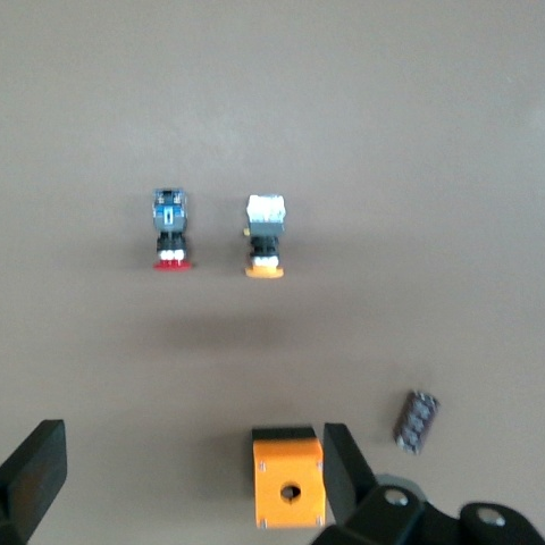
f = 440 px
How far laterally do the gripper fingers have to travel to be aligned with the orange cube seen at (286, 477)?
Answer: Should be 0.073 m right.
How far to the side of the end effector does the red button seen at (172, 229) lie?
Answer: My estimate is 0.040 m left.
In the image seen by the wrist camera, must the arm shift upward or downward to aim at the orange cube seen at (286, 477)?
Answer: Move down in the image.
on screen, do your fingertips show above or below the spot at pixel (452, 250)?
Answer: In the photo, the fingertips are below the spot at pixel (452, 250).
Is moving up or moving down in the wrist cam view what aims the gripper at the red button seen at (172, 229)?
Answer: Looks like up.
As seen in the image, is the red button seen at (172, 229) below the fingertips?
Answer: No.
